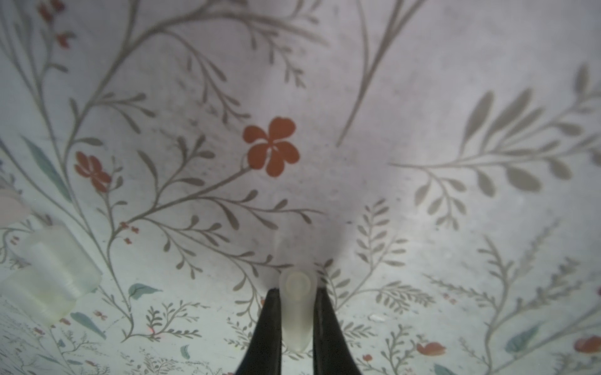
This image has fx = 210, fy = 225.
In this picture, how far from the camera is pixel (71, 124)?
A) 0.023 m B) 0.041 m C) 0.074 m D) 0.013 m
C) 0.074 m

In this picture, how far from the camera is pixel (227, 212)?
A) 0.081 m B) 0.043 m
A) 0.081 m

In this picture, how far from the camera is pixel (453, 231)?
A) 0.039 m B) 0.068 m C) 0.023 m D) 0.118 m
B) 0.068 m

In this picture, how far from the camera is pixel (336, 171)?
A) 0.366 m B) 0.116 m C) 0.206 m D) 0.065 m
D) 0.065 m

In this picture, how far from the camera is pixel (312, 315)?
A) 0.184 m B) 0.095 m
B) 0.095 m

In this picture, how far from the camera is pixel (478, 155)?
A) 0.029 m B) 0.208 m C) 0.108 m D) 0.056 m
D) 0.056 m

